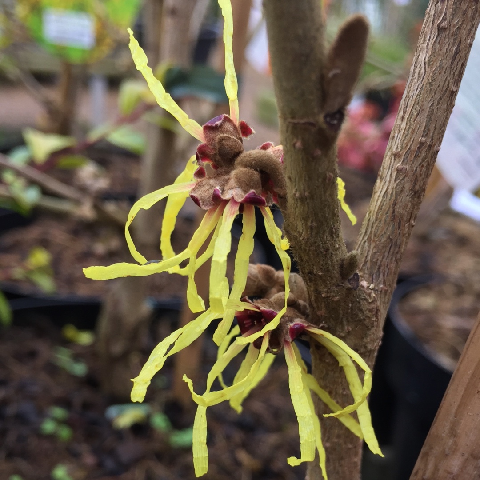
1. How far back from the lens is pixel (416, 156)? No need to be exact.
4 inches or so.
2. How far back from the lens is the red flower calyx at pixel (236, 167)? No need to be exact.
4 inches or so.
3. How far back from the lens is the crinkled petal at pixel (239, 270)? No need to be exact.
4 inches or so.
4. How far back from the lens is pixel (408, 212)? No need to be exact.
4 inches or so.
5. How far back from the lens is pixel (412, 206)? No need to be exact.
4 inches or so.
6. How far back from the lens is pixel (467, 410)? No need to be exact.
4 inches or so.
